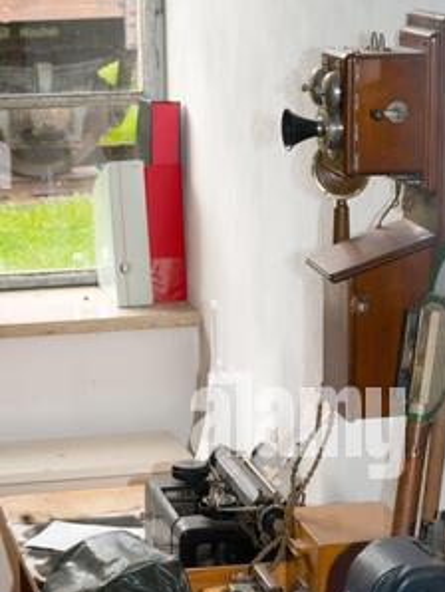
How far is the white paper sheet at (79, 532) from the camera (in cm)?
338.5
